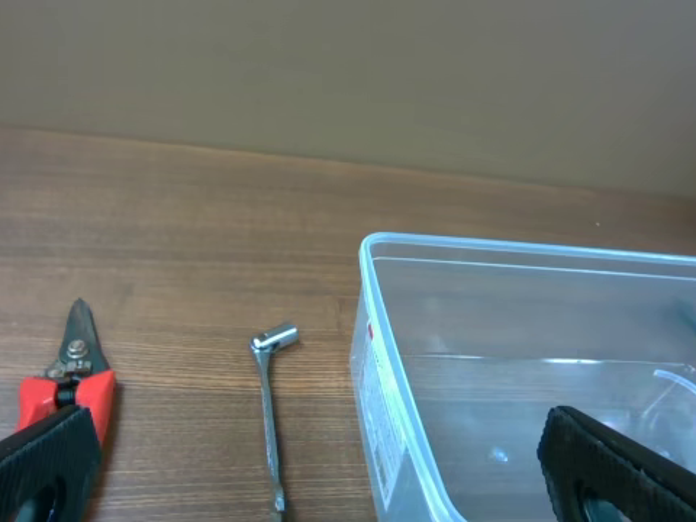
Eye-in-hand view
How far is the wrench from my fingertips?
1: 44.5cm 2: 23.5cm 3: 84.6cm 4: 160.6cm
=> 2
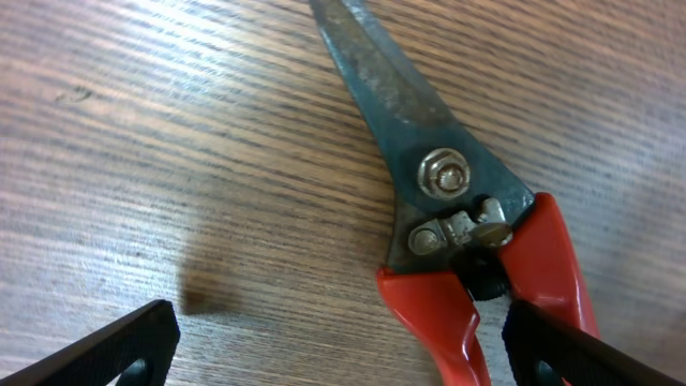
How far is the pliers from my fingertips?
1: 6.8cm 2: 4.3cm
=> 2
